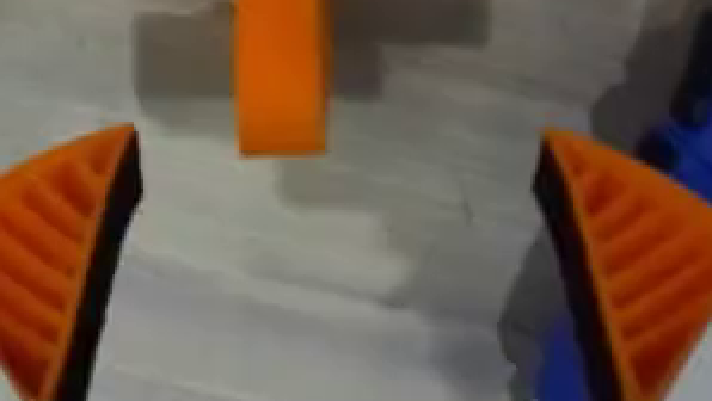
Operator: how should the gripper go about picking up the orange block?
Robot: close the fingers on its long sides
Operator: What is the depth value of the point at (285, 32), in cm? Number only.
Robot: 20.2
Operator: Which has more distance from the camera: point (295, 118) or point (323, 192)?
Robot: point (323, 192)
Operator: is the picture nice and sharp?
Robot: no, it's pretty blurry
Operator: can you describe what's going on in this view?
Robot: two ribbed orange gripper fingers with black inner edges are open over a pale, streaky surface. an orange block sticks in from the top between them, and something blue is partly visible on the right. a few soft shadows fall across the surface.
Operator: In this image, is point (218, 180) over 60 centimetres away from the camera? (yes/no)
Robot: No.
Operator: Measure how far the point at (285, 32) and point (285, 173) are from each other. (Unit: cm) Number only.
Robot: 10.6
